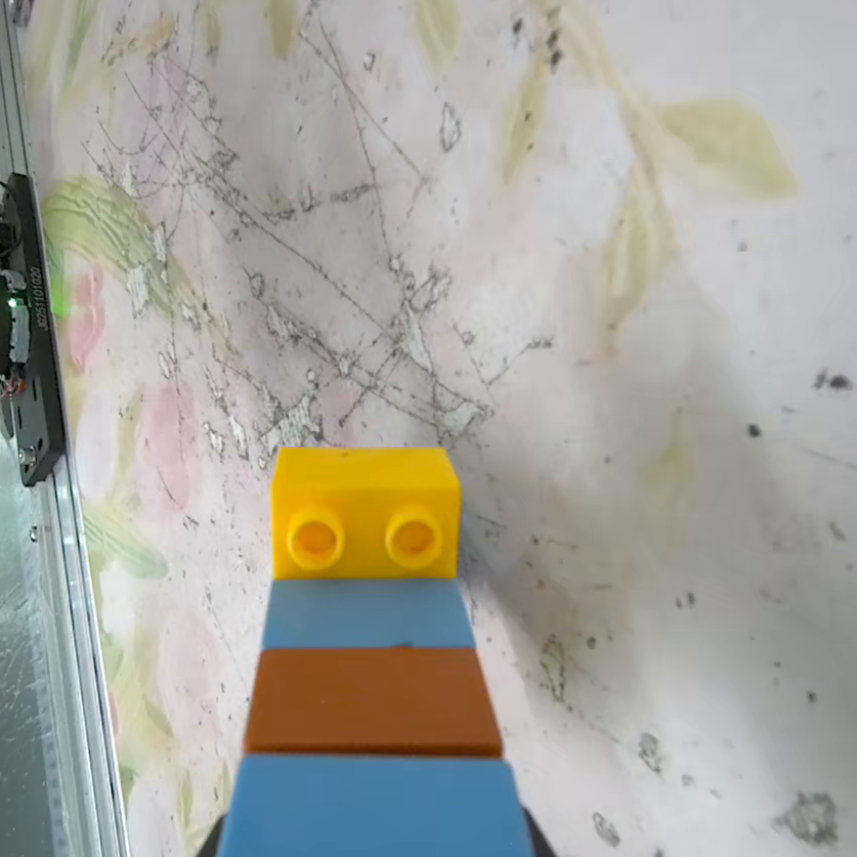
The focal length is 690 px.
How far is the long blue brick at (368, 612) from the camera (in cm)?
10.8
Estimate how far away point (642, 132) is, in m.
0.13
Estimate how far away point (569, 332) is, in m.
0.14
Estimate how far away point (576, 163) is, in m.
0.14
